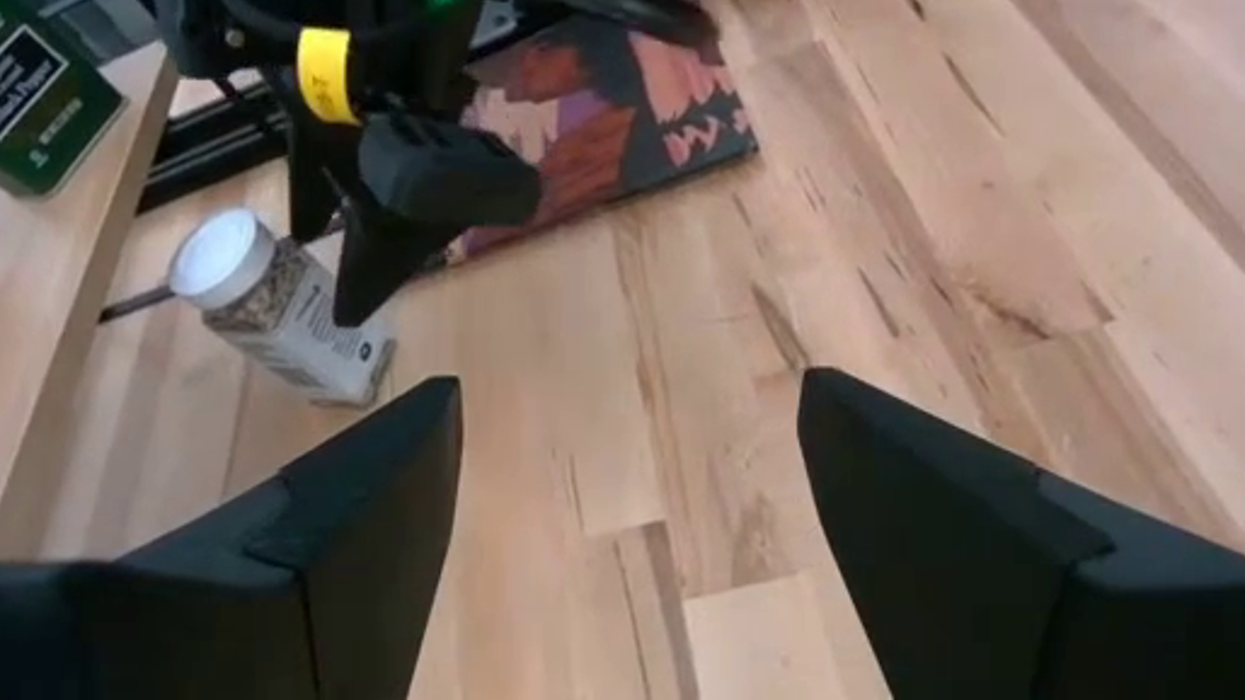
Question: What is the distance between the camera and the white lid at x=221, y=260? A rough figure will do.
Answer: 32cm

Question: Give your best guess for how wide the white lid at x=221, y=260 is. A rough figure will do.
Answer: 4cm

